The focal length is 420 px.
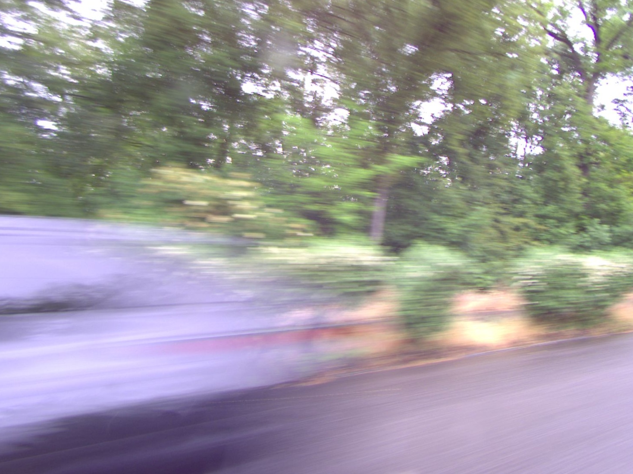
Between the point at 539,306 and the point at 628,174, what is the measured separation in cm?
2025

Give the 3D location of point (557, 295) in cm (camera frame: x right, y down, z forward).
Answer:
(437, 102, 768)

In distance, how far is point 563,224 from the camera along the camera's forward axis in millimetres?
21419

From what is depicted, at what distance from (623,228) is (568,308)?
57.8 ft

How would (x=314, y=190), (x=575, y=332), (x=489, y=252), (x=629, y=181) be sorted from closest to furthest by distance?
(x=575, y=332)
(x=314, y=190)
(x=489, y=252)
(x=629, y=181)

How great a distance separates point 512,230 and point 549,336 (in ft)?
35.5

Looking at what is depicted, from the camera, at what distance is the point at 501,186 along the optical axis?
2077 cm

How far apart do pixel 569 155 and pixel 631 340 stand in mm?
16998

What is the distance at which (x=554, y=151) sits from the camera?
68.8 feet

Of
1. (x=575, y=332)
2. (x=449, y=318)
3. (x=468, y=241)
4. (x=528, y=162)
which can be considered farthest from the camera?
(x=528, y=162)

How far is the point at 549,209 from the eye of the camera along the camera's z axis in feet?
69.9

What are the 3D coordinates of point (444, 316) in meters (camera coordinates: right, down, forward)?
(1.86, 1.11, 6.16)

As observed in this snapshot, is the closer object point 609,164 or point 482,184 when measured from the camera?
point 482,184

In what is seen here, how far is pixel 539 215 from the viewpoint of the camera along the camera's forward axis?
21.5 meters

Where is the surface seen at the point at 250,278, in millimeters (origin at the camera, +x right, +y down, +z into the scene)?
(-287, 172, 1826)

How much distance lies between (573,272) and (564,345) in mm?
1318

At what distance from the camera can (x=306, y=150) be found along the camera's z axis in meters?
12.4

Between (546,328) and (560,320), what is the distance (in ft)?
1.74

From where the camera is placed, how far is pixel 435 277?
20.1ft

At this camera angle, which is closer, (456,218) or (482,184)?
(456,218)

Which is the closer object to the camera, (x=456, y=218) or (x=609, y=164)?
(x=456, y=218)

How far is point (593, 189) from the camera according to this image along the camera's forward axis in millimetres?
22656

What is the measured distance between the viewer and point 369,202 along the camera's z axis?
579 inches
